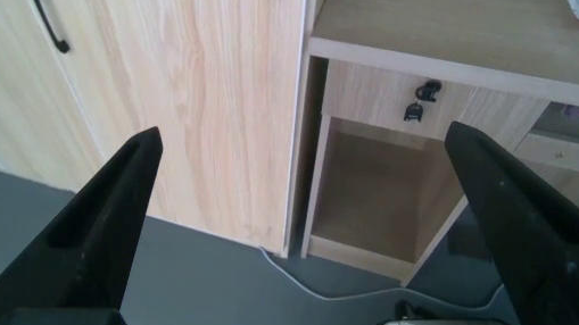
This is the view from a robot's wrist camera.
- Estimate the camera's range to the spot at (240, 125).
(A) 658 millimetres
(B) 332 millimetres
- A
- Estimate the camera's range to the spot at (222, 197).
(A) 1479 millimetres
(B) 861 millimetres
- B
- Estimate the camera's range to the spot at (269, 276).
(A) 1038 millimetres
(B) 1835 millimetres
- A
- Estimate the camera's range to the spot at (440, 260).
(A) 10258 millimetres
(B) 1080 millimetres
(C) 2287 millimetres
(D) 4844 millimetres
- B
